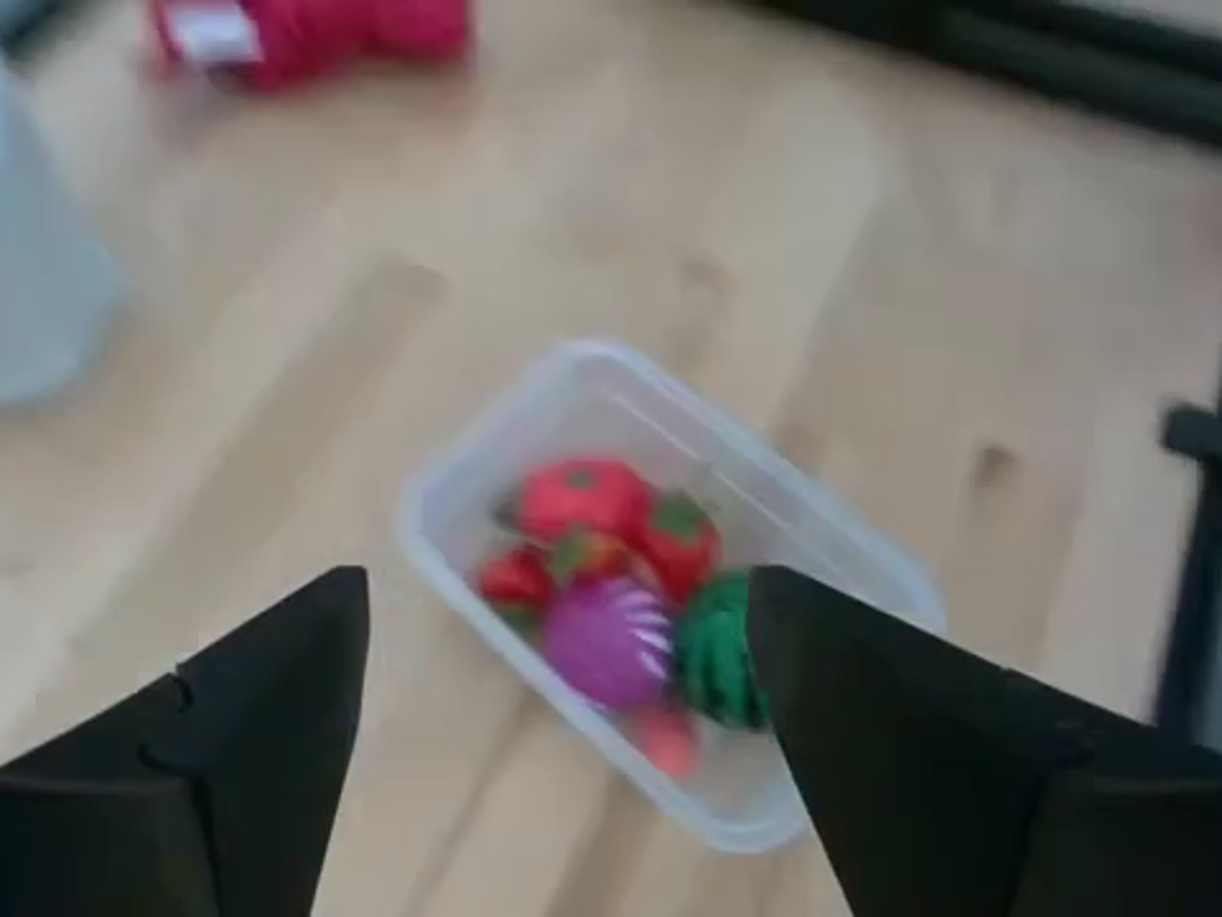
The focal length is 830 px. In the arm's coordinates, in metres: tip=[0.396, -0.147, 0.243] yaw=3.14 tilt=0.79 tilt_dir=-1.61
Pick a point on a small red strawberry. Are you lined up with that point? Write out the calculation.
Small red strawberry: at (678, 538)
Where the gripper would land if it went straight down: (498, 774)
Offset right in the picture ~ 0.071 m
Offset up in the picture ~ 0.083 m
Picture right, in the arm's axes = (cos(yaw), sin(yaw)) = (cos(3.14), sin(3.14)) = (-1.000, 0.002)
Picture up, in the arm's axes = (-sin(yaw), cos(yaw)) = (-0.002, -1.000)
Move = offset right * picture right + offset up * picture up = 0.071 * (-1.000, 0.002) + 0.083 * (-0.002, -1.000) = (-0.071, -0.083) m
Target = tip + move = (0.396, -0.147) + (-0.071, -0.083) = (0.325, -0.230) m
Distance to move = sqrt((-0.071)**2 + (-0.083)**2) = 0.109 m
Lined up (within 0.02 m)? 0.109 >= 0.02, so no
